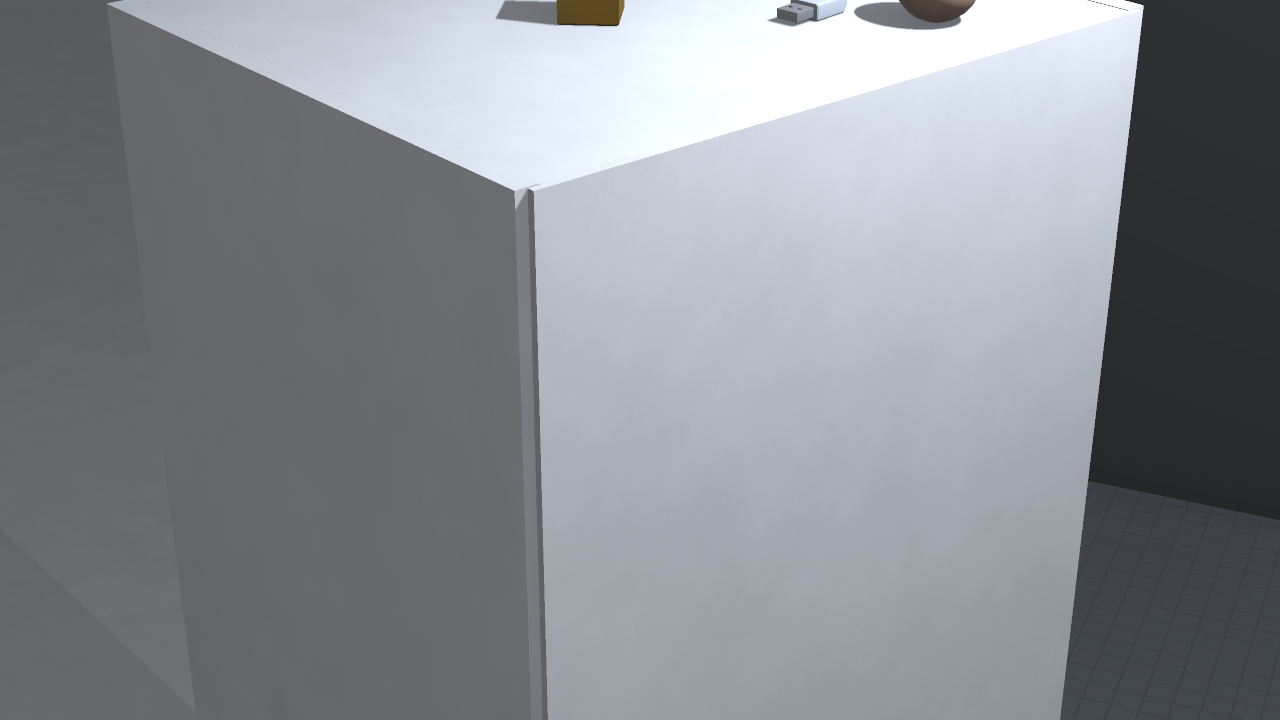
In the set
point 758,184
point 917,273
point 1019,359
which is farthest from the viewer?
point 1019,359

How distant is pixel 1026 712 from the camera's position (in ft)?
3.417

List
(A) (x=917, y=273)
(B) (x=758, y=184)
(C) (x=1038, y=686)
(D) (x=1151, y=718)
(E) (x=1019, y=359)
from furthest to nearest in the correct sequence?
(D) (x=1151, y=718) > (C) (x=1038, y=686) > (E) (x=1019, y=359) > (A) (x=917, y=273) > (B) (x=758, y=184)

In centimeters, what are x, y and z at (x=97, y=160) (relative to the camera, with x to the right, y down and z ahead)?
(-122.9, -45.2, 436.9)

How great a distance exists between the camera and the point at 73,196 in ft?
13.678

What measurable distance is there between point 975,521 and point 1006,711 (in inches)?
5.49

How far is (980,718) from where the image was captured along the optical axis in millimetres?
1012

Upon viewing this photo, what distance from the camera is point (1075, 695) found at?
4.153ft

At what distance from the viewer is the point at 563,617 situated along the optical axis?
0.772m

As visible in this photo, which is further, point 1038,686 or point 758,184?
point 1038,686

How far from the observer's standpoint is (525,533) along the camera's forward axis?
0.747 m

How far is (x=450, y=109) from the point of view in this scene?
30.12 inches

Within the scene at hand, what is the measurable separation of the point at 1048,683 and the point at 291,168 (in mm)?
508

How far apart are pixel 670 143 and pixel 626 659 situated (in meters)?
0.222

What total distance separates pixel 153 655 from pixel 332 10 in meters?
1.904

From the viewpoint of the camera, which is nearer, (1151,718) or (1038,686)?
(1038,686)

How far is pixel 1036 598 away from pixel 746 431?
0.275 metres

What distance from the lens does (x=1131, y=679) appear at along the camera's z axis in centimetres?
128.2

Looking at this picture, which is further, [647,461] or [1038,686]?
[1038,686]

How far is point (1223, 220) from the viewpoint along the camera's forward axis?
138.9 centimetres

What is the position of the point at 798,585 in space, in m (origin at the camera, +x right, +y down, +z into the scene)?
(0.071, 0.101, 0.868)

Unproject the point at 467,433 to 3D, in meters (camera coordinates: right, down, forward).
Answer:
(-0.068, 0.029, 0.758)

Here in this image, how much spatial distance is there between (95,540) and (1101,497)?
6.036ft
